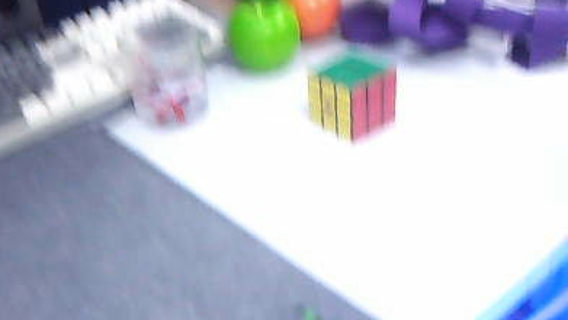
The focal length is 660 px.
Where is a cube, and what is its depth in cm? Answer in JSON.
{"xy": [353, 90], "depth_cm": 55.7}
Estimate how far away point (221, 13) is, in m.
0.810
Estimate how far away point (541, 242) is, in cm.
46.0
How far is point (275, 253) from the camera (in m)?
0.448
